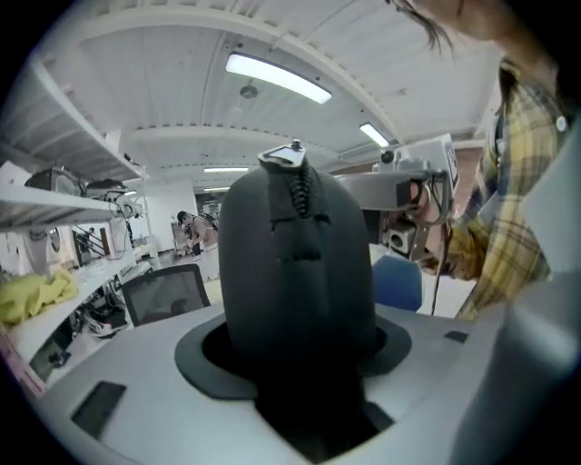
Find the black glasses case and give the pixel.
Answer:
[299, 273]

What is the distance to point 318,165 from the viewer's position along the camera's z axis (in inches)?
193.77
